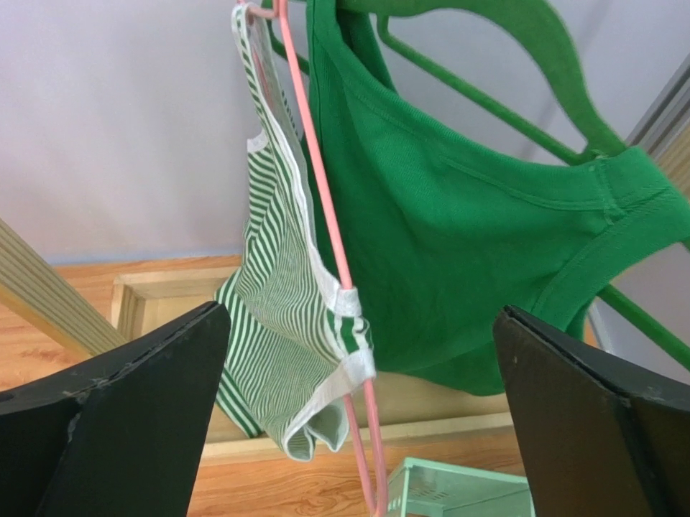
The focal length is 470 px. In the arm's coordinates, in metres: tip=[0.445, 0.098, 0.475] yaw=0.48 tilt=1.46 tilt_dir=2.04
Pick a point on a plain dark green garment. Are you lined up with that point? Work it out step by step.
Plain dark green garment: at (484, 230)
Going straight down, the gripper lands at: (354, 362)
Error right in the image: about 0.084 m
Error up in the image: about 0.110 m
Image right, in the arm's axes = (cos(yaw), sin(yaw)) = (cos(0.48), sin(0.48)) = (0.887, 0.462)
Image up, in the arm's axes = (-sin(yaw), cos(yaw)) = (-0.462, 0.887)
Move = error right * image right + error up * image up = 0.084 * (0.887, 0.462) + 0.110 * (-0.462, 0.887) = (0.024, 0.136) m
New position = tip + move = (0.445, 0.098) + (0.024, 0.136) = (0.469, 0.234) m
Length of the move = sqrt(0.024^2 + 0.136^2) = 0.138 m
Lined up (within 0.02 m)? 0.138 >= 0.02, so no
